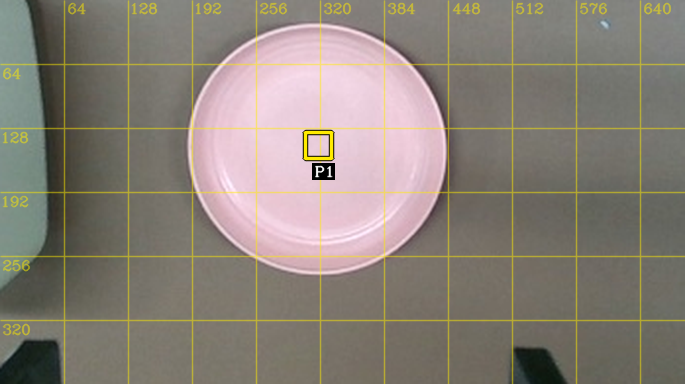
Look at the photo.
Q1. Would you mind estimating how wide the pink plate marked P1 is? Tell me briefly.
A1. Around 0.203 meters across.

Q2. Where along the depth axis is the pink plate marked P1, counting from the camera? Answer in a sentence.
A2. I'd estimate 0.606 meters.

